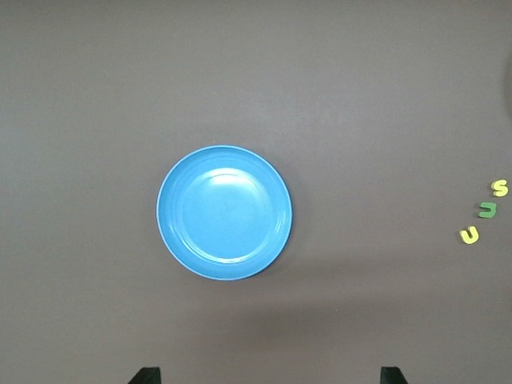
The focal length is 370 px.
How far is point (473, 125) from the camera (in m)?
0.550
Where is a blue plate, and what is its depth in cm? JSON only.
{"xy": [222, 206], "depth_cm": 56.0}
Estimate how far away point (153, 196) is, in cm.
56.3
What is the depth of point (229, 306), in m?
0.587
